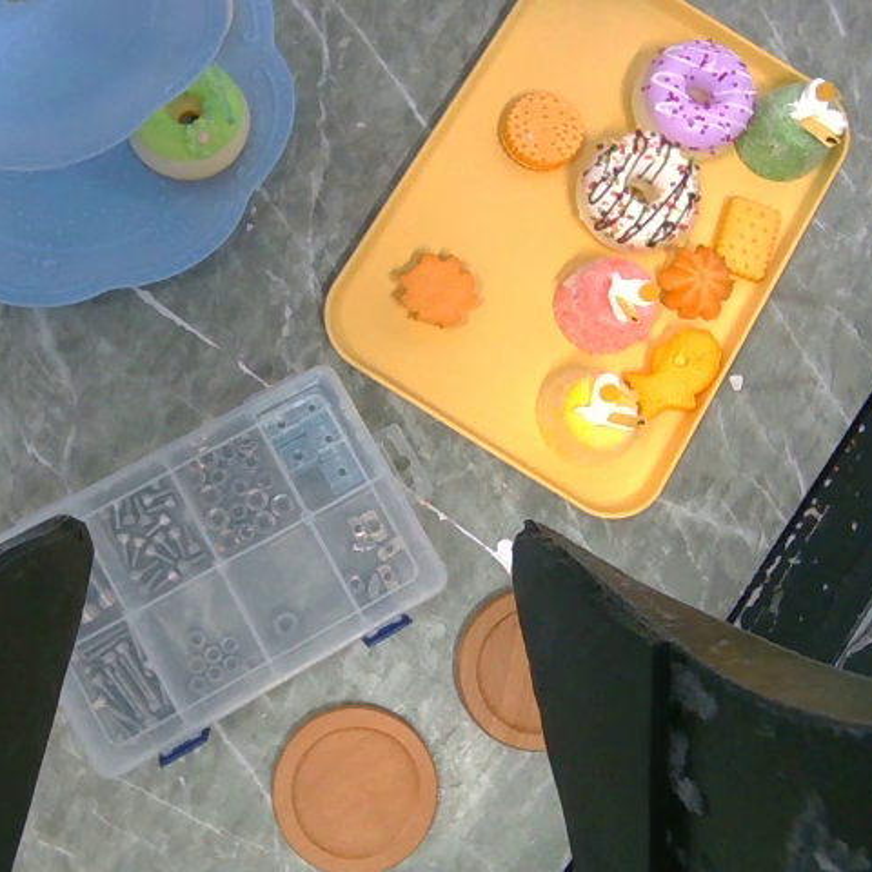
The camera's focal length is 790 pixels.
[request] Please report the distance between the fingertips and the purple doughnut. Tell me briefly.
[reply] The distance from the fingertips to the purple doughnut is 448 mm.
